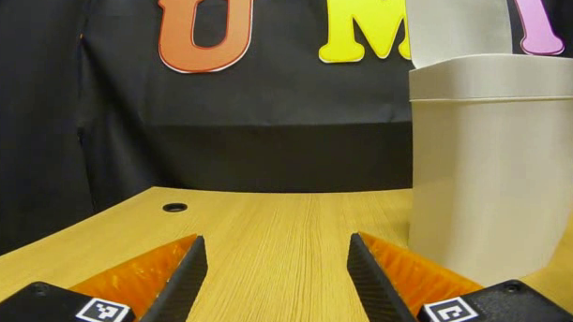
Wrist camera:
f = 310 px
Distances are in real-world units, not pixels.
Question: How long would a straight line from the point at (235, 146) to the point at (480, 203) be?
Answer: Around 564mm, point to point.

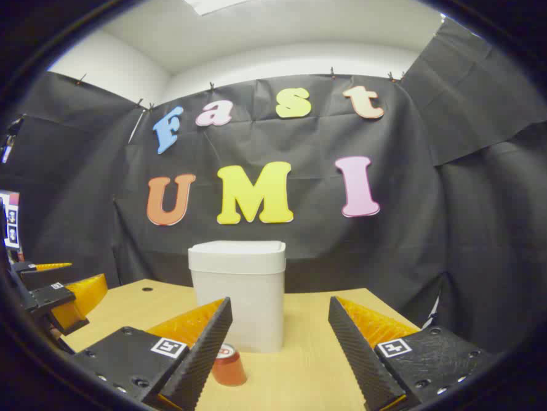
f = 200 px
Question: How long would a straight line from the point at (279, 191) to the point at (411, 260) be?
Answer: Around 709mm, point to point.

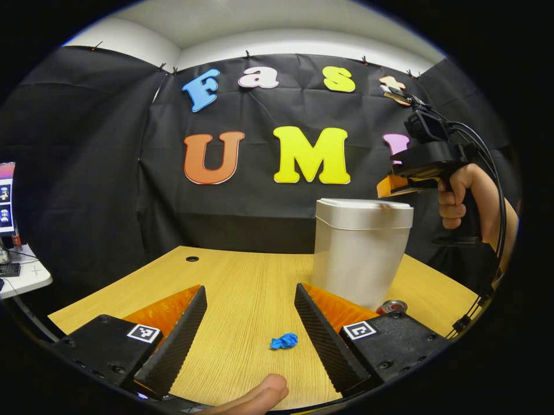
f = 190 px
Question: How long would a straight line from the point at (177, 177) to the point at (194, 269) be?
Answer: Around 488mm, point to point.

